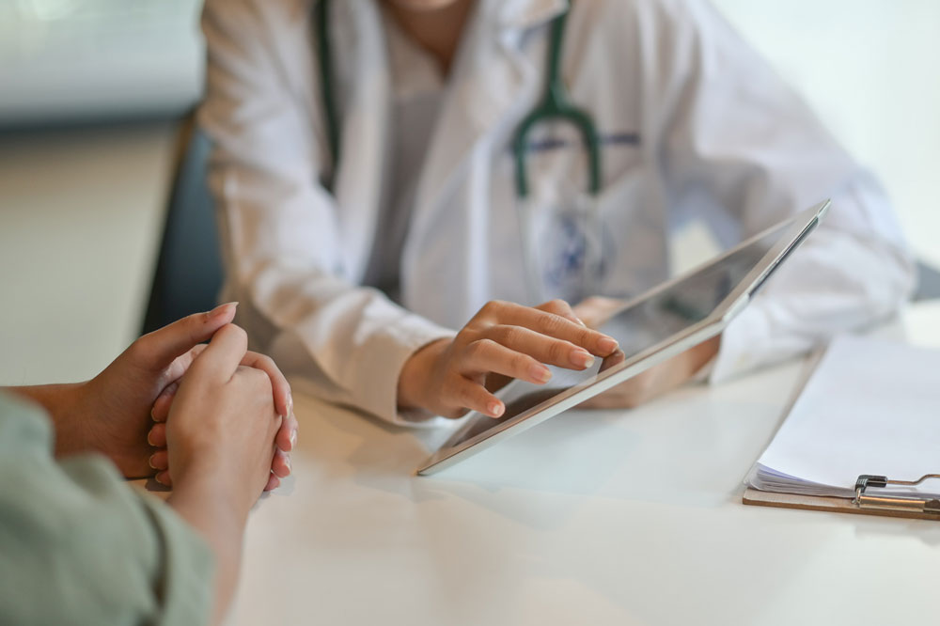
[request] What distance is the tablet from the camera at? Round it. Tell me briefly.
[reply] Depth: 0.76 meters.
